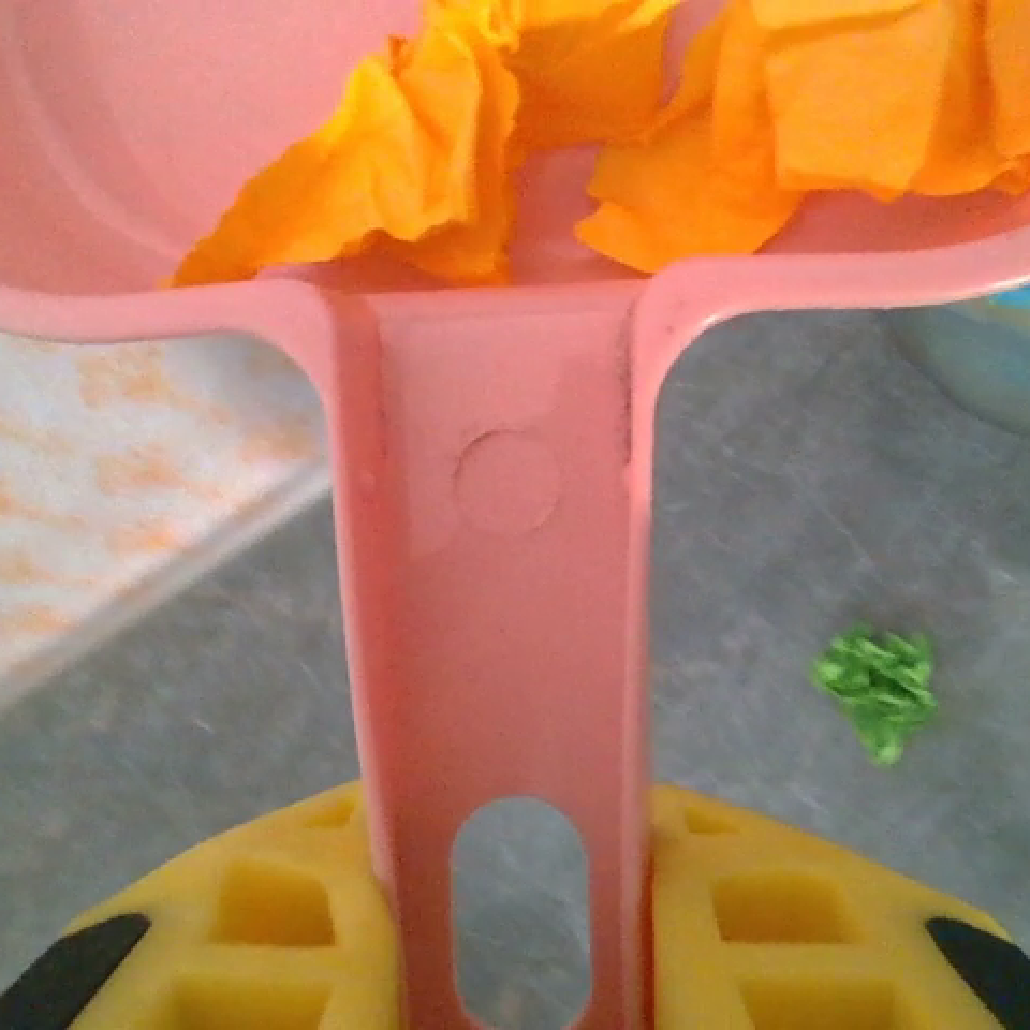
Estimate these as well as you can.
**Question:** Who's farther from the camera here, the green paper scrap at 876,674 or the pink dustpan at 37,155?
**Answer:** green paper scrap

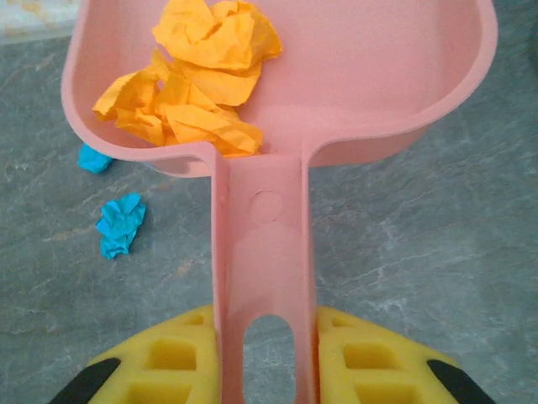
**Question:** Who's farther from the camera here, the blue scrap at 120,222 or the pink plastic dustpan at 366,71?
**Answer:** blue scrap

